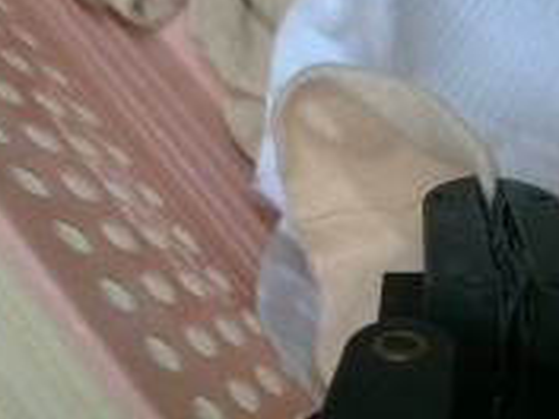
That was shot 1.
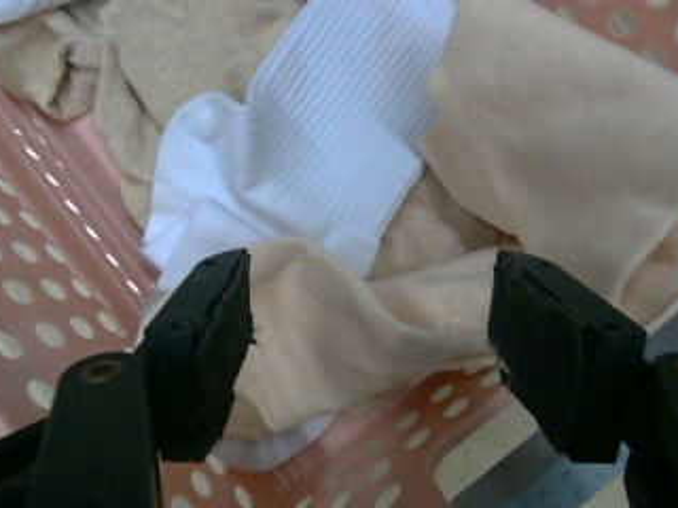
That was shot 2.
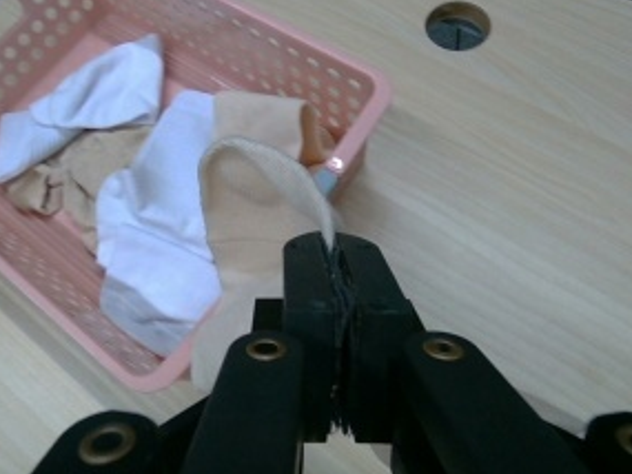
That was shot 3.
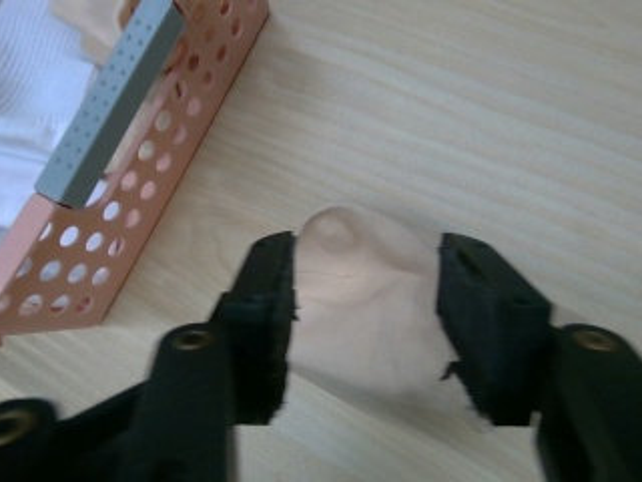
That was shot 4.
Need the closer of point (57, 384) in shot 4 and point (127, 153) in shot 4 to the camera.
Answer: point (127, 153) in shot 4
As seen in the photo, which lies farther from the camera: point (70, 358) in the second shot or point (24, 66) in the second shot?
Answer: point (24, 66) in the second shot
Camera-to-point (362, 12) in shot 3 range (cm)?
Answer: 39.2
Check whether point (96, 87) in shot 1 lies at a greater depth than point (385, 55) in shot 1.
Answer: yes
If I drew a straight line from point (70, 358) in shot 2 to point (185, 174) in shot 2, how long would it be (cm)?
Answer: 6.8
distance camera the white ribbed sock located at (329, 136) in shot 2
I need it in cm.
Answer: 16.5
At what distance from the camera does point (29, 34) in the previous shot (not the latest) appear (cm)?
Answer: 36.1
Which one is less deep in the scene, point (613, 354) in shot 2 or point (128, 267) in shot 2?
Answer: point (613, 354) in shot 2
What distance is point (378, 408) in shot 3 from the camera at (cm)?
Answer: 8.0
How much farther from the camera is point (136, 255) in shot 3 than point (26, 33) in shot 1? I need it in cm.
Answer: 9.6
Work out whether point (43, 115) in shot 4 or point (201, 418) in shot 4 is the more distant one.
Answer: point (43, 115) in shot 4
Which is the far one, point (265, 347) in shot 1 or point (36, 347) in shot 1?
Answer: point (36, 347) in shot 1
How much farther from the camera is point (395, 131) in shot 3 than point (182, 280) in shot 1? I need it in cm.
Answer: 17.8
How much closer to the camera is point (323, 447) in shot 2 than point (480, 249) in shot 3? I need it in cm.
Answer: 14.5
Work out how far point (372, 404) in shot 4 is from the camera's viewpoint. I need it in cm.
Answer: 19.2
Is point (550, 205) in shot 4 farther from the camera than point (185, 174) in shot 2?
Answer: yes
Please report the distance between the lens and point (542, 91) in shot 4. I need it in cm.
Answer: 20.3
